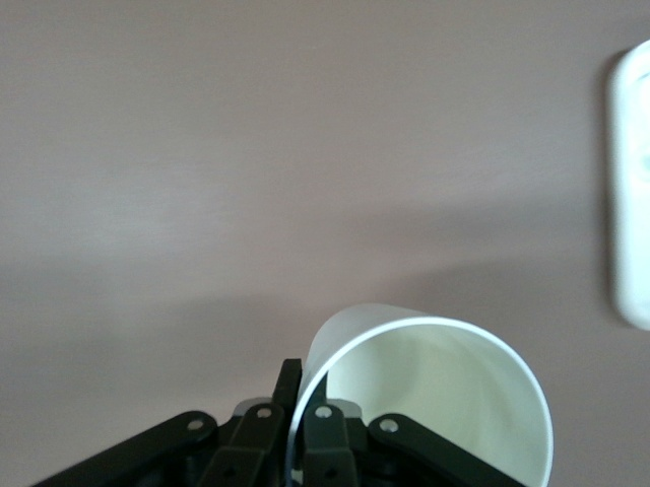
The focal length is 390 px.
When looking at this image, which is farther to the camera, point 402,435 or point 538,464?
point 538,464

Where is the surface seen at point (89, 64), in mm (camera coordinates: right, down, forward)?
(-171, -132, 280)

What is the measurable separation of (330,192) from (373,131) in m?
0.056

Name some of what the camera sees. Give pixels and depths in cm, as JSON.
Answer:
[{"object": "cup", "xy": [437, 397], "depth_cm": 19.1}]

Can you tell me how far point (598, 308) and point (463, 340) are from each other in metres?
0.218

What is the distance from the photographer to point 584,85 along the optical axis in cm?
30.1

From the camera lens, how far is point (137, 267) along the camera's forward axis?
292mm

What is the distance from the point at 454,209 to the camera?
0.991 feet

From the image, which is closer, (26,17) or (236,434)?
(236,434)

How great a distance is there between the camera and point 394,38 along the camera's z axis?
290mm

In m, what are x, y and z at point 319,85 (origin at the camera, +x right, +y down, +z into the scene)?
(-0.007, -0.120, 0.290)

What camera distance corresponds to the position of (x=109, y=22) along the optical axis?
278 mm

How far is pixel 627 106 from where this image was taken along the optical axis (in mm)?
299

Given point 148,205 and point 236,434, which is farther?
point 148,205

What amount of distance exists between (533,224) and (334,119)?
175 mm

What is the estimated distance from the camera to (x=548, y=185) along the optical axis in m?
0.305

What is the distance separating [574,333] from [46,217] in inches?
16.39

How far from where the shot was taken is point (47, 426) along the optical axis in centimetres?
29.7
